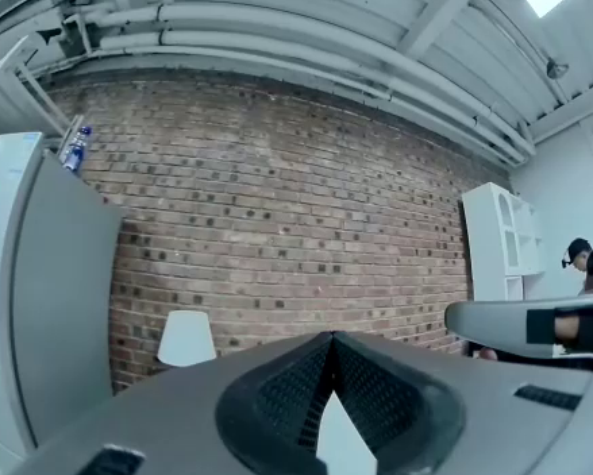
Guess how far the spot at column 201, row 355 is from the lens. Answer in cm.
65.8 centimetres
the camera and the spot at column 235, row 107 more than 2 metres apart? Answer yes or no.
no
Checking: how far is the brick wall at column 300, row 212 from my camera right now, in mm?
1037 millimetres
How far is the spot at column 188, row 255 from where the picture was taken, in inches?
35.3 inches
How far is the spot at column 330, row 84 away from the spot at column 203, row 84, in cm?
86.8 centimetres
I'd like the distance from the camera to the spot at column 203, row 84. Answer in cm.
108.9 centimetres
